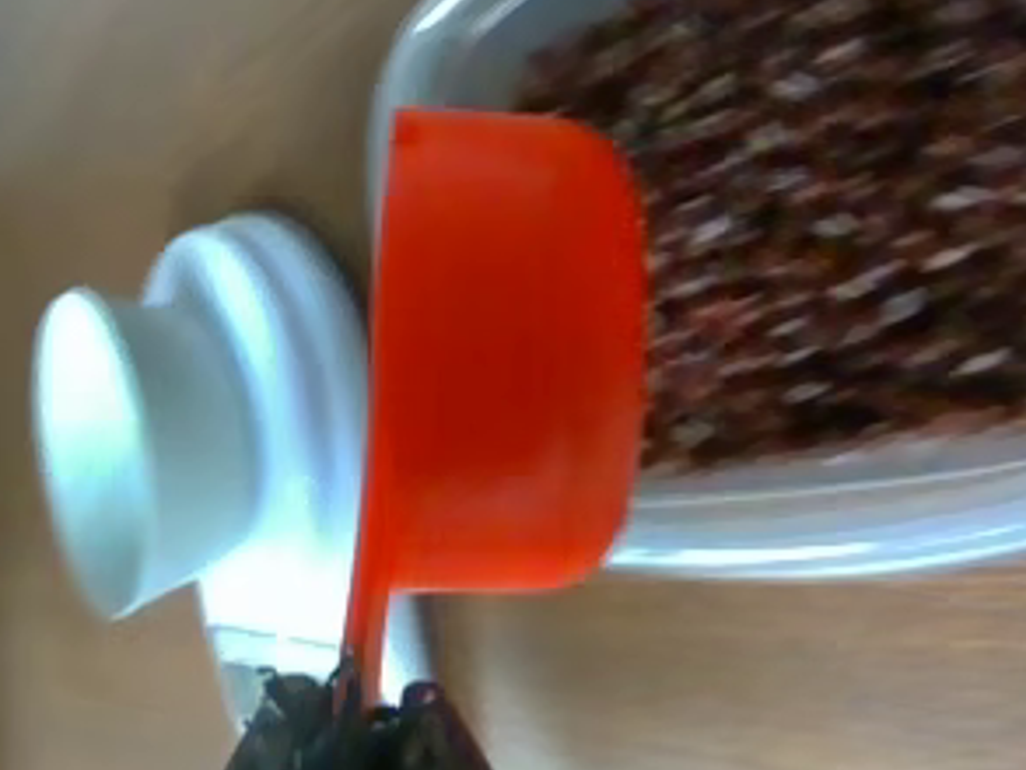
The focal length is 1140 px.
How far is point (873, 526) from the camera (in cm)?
15.4
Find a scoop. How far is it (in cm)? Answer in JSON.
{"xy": [509, 264], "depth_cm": 10.9}
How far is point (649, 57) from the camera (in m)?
0.215
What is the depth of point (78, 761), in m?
0.810
